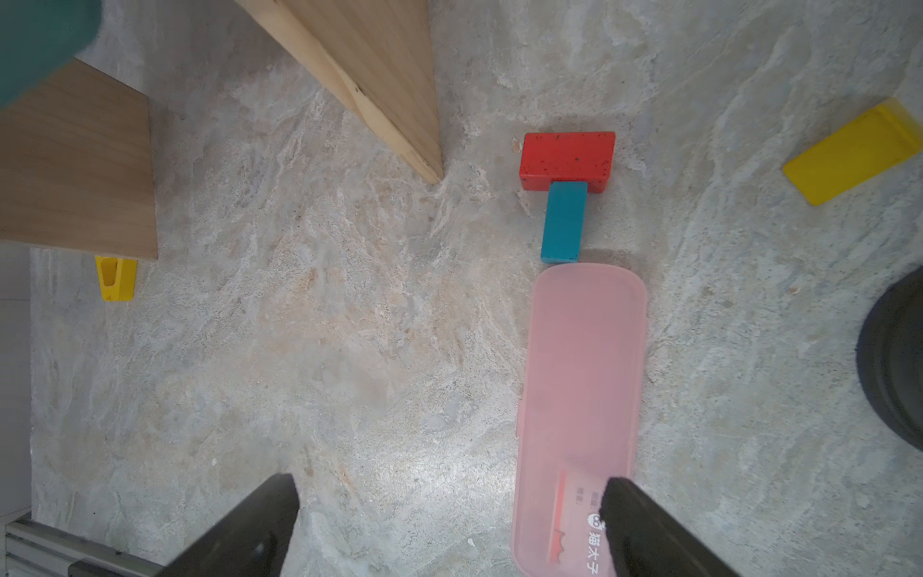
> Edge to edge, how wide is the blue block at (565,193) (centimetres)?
I'd say 2.5 centimetres.
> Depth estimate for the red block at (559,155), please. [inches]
About 8.7 inches.
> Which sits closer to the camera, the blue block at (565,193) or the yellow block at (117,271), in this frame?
the blue block
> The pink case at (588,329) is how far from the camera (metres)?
Its depth is about 0.233 metres.
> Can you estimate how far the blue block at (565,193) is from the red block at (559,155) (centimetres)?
Somewhere around 2.4 centimetres.
